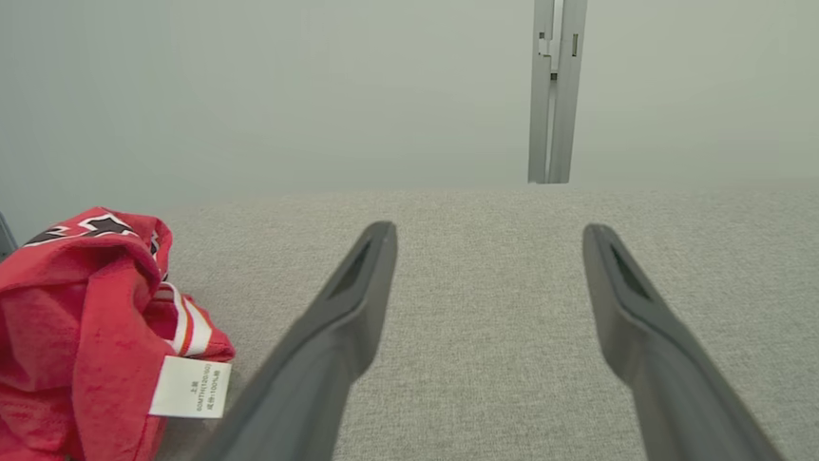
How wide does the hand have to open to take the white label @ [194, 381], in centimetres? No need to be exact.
Best guess: 3 centimetres.
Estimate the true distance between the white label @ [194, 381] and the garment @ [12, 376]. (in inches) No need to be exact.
I get 3 inches.
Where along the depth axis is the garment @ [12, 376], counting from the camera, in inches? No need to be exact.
Roughly 8 inches.
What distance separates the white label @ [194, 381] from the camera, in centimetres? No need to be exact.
22 centimetres or so.
